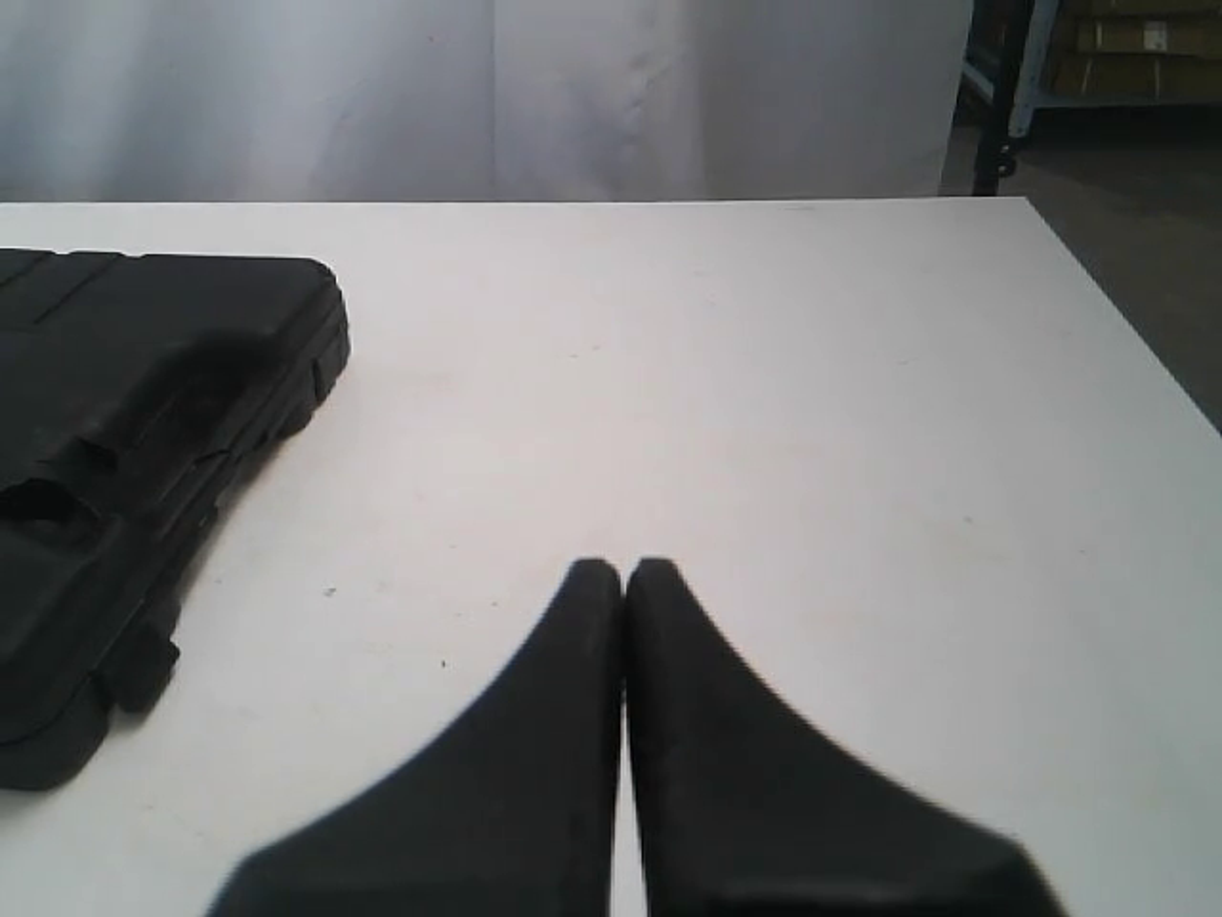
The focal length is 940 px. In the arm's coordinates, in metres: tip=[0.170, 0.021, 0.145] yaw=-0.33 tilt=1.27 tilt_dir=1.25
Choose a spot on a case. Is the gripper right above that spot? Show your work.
Case: pixel (134, 459)
Going straight down, the gripper lands: below the picture
Gap right in the picture ≈ -0.186 m
Gap up in the picture ≈ 0.212 m
Picture right, in the arm's axes = (cos(yaw), sin(yaw)) = (cos(-0.33), sin(-0.33)) = (0.946, -0.324)
Picture up, in the arm's axes = (-sin(yaw), cos(yaw)) = (0.324, 0.946)
Move = gap right * picture right + gap up * picture up = -0.186 * (0.946, -0.324) + 0.212 * (0.324, 0.946) = (-0.107, 0.261) m
Target = tip + move = (0.170, 0.021) + (-0.107, 0.261) = (0.063, 0.282) m
Length of the move = sqrt((-0.107)^2 + 0.261^2) = 0.282 m
Lined up (within 0.02 m)? 0.282 >= 0.02, so no
